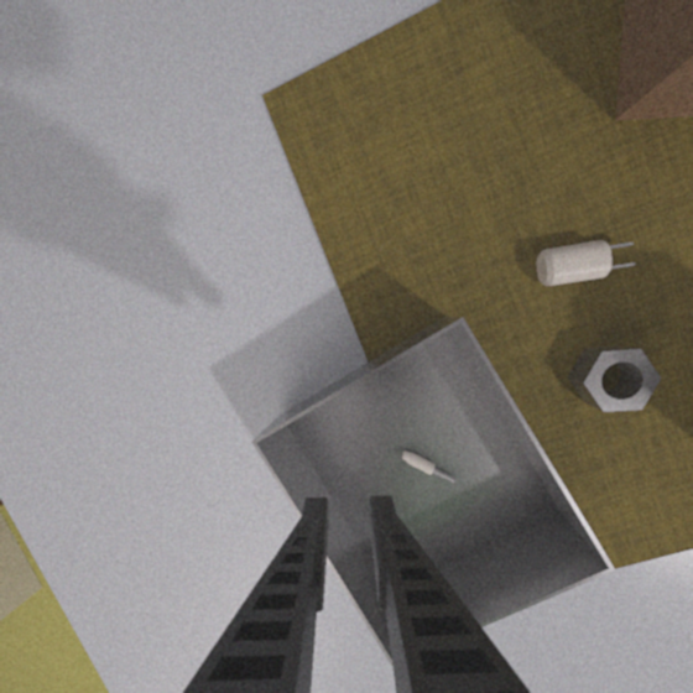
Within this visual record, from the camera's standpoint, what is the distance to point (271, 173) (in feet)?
0.818

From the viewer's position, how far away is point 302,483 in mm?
233

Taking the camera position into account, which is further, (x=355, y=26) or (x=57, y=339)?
(x=57, y=339)

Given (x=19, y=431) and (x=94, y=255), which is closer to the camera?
(x=94, y=255)

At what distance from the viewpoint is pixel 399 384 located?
0.248 m

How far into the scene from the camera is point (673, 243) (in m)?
0.221

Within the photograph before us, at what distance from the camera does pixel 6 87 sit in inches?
10.50

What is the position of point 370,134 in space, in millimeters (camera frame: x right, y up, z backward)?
(17, 147, -236)

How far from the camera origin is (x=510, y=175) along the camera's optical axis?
22.8 centimetres

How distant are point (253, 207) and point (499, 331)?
20.0 centimetres

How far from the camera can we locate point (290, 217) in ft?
0.823

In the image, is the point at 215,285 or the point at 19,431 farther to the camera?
the point at 19,431

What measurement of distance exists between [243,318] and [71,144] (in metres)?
0.191

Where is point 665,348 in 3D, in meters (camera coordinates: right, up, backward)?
(0.213, -0.001, -0.227)

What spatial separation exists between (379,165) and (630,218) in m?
0.169

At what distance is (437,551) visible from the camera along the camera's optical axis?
0.842 ft

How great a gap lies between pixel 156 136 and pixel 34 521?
13.60 inches
